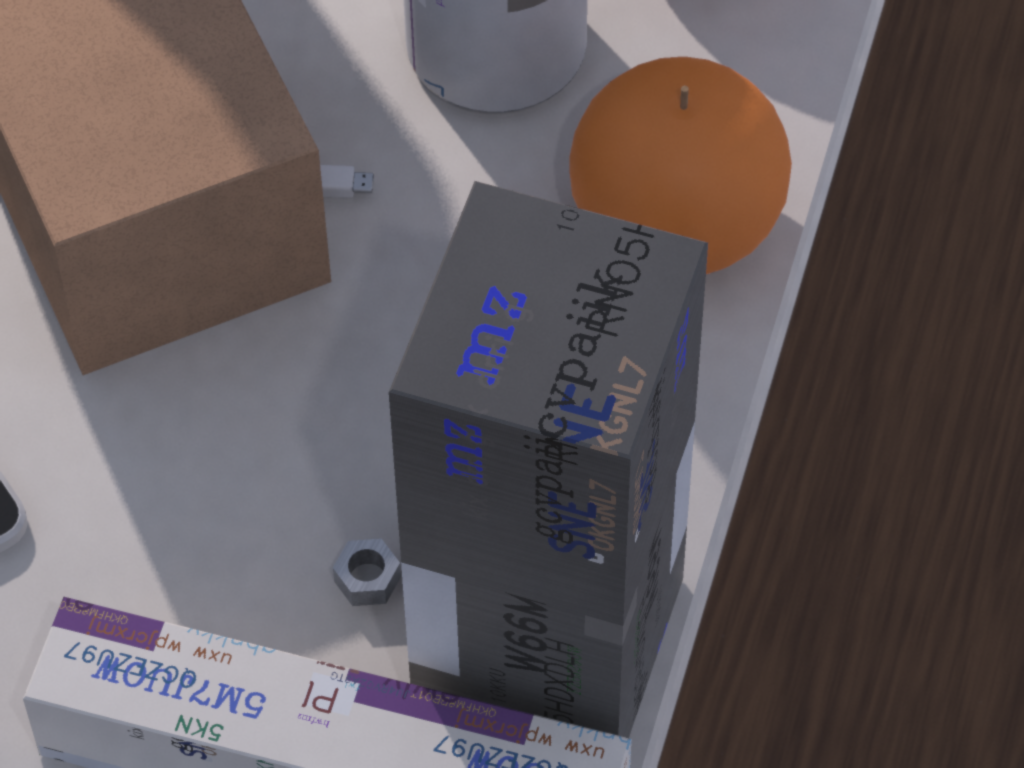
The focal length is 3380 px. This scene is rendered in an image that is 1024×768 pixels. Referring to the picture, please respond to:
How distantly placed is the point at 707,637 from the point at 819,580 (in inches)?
3.13

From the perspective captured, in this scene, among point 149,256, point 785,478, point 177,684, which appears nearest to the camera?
point 177,684

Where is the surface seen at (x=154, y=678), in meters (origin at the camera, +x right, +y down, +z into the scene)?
(-0.112, 0.092, 1.056)

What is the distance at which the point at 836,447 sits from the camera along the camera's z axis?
2.109 metres

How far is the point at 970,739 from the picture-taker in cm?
200.4

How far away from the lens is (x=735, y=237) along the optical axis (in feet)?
3.751

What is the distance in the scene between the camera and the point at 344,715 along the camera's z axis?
1049 mm

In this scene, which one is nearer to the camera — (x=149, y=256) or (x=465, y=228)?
(x=465, y=228)

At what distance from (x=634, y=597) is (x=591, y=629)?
1.6 cm

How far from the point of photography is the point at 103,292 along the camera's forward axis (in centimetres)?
112.9

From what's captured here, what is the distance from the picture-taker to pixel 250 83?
3.705 feet

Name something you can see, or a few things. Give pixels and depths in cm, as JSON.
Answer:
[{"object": "nut", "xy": [362, 556], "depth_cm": 112.1}]

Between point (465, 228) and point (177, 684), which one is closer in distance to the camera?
point (465, 228)

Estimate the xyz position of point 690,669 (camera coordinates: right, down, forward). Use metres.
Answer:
(0.107, 0.171, 2.029)

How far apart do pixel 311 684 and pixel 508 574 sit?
3.75 inches

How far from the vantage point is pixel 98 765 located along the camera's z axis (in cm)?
108.2

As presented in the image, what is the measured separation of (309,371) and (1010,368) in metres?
1.047

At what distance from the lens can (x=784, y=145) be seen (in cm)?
115.2
